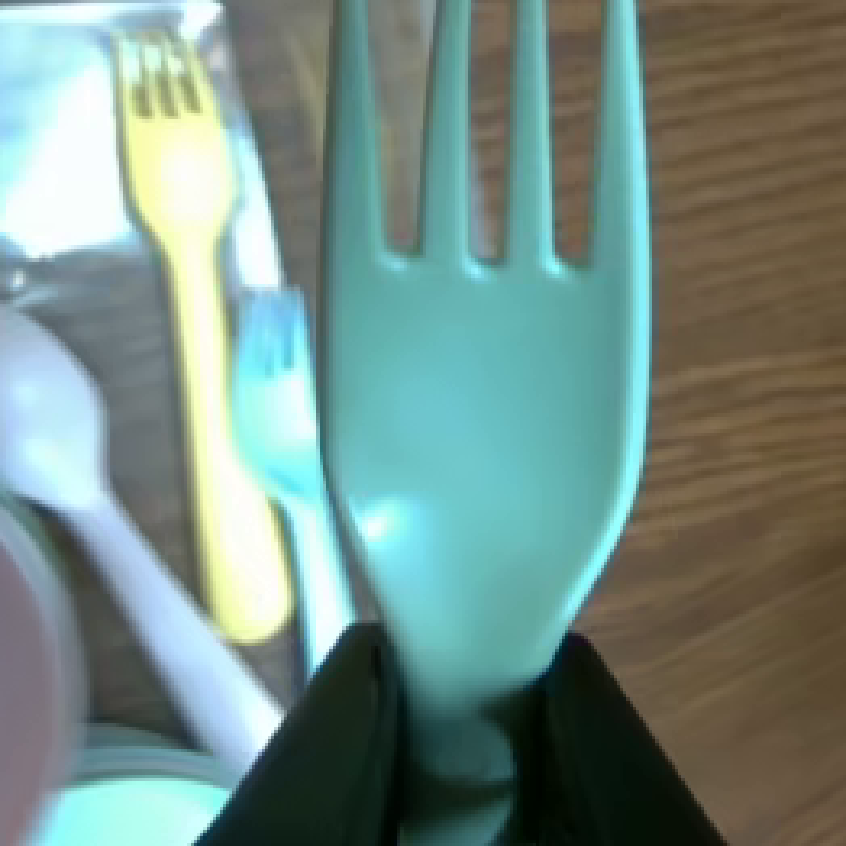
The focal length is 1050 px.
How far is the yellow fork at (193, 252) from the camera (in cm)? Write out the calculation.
Real size ≈ 16.3 cm
Endpoints: (157, 34), (258, 639)
Size in the image = √((258 - 157)² + (639 - 34)²) = 613 px
Distance = focal length × real size / size in the image = 1050 × 16.3 / 613 = 27.9 cm
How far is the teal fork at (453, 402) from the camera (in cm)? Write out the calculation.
Real size ≈ 2.7 cm
Endpoints: (324, 402), (647, 402)
Size in the image = 647 - 324 = 323 px
Distance = focal length × real size / size in the image = 1050 × 2.7 / 323 = 8.8 cm
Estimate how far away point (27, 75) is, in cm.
25.7
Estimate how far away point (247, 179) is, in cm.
28.2
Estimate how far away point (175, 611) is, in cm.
27.5
